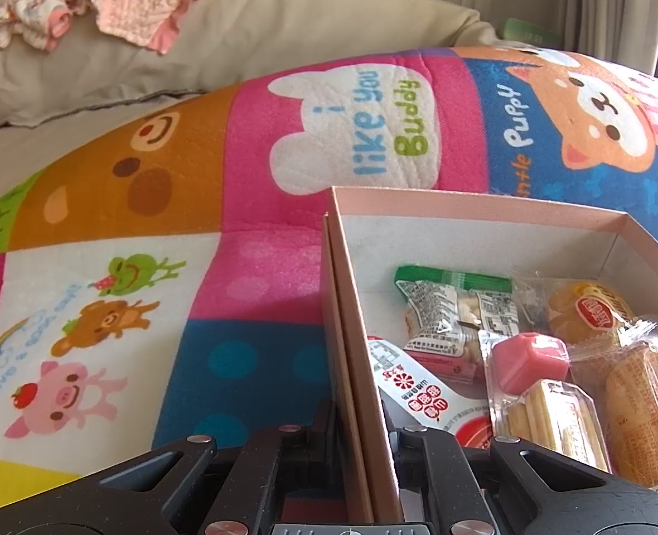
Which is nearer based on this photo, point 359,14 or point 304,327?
point 304,327

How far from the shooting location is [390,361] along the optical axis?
18.0 centimetres

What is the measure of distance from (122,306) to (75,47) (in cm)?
95.7

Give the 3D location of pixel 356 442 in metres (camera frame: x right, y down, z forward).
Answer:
(0.007, 0.045, 0.101)

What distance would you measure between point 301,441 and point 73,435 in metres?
0.13

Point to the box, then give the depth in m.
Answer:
(347,332), 0.126 m

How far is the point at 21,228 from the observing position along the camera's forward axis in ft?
0.94

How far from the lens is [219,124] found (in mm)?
307

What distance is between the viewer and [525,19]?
0.94m

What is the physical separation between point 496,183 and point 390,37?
68.9cm

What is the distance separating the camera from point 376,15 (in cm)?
80.9

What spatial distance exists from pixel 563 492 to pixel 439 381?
113mm

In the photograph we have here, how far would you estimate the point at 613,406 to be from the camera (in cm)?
13.8

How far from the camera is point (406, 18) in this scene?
31.80 inches

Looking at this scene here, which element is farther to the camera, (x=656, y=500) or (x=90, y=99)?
(x=90, y=99)

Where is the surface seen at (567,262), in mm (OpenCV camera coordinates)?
(151, -6, 234)

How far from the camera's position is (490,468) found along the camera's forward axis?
0.08 m

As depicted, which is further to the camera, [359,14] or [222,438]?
[359,14]
